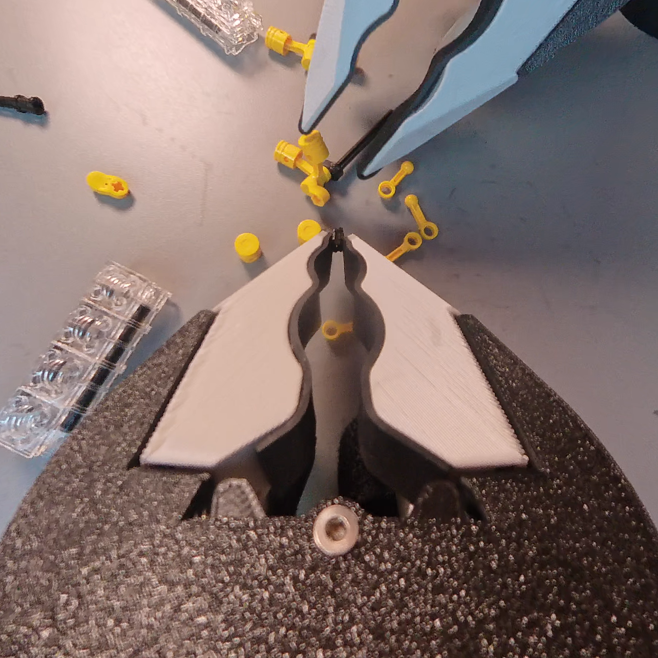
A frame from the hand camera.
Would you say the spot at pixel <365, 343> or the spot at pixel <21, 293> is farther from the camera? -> The spot at pixel <21, 293>
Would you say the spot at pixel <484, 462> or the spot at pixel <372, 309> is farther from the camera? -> The spot at pixel <372, 309>
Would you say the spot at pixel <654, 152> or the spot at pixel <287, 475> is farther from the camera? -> The spot at pixel <654, 152>
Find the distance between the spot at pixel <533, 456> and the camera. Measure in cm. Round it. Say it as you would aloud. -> Seven centimetres
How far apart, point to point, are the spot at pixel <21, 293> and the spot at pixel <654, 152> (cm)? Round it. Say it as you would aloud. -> Thirty centimetres
